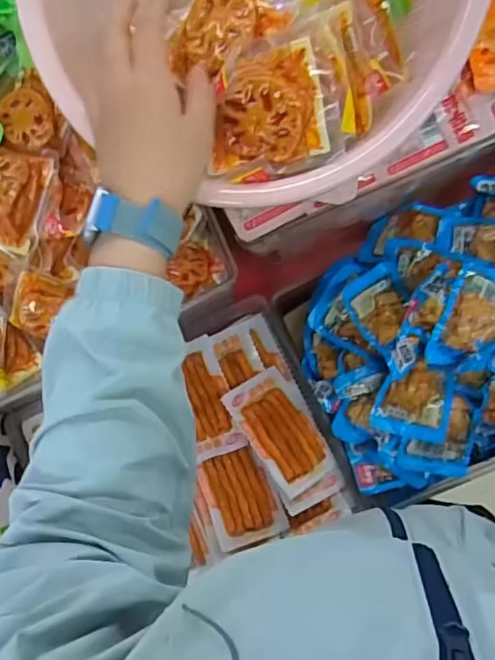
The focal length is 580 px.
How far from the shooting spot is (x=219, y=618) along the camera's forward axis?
0.27m

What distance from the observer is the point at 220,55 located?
1.447ft

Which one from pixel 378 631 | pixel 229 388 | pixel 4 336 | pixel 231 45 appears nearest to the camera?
pixel 378 631

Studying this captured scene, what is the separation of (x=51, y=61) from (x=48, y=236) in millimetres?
153

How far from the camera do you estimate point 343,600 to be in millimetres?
273

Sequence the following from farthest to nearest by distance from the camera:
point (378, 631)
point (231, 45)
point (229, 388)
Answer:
point (229, 388)
point (231, 45)
point (378, 631)

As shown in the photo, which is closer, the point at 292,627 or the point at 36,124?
the point at 292,627

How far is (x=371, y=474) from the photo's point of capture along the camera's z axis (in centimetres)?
56.2

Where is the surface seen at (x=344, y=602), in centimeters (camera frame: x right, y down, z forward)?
(4.6, 13.0, 27.2)

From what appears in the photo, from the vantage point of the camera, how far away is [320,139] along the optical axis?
433mm

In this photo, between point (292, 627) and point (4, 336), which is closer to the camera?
point (292, 627)

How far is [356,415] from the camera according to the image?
22.49 inches

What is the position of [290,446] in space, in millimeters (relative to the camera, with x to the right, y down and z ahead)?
(42, 115, 567)

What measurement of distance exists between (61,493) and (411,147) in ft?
1.32

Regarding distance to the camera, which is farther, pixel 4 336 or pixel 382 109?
pixel 4 336

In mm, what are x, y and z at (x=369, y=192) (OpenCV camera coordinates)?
(106, -119, 527)

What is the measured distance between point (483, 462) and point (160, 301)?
39.8cm

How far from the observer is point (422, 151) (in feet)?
1.72

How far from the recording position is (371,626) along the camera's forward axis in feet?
0.82

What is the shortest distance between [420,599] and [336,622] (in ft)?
0.13

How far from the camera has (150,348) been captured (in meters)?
0.36

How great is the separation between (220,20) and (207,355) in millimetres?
293

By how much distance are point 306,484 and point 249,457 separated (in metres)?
0.06
